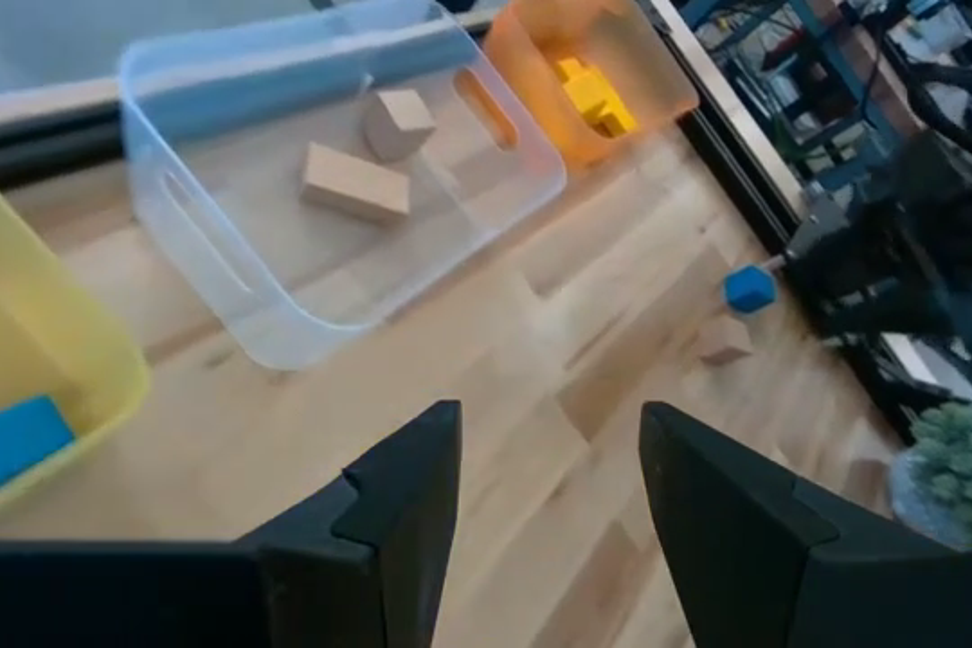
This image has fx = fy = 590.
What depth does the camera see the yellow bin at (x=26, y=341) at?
22.9 cm.

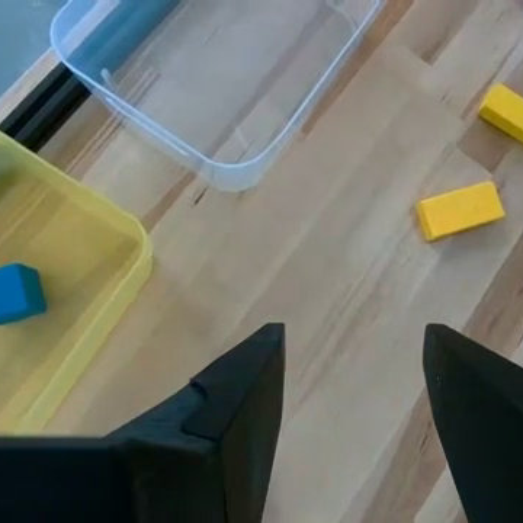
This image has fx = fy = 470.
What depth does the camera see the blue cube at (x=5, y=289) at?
27.6 cm.

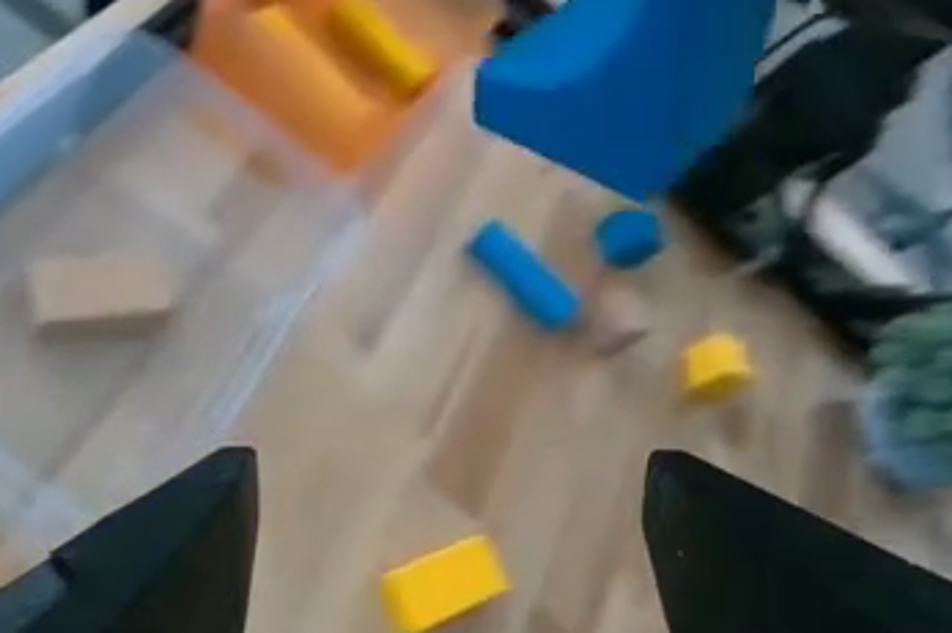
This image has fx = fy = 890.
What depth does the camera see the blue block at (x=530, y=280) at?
54.0 cm.

